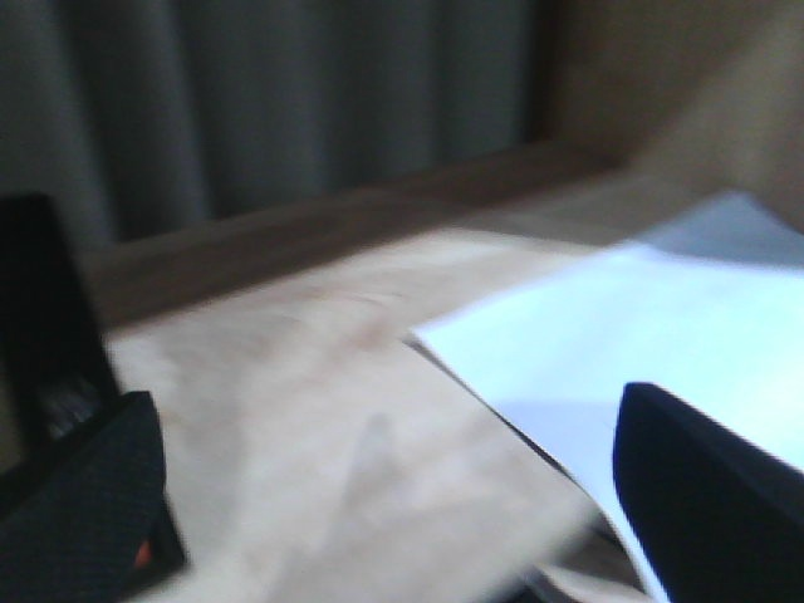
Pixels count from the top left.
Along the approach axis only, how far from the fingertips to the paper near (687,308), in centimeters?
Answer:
21.1cm
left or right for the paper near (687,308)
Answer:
Right
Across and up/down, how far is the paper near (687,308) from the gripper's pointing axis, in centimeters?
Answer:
16.9cm right, then 7.4cm down
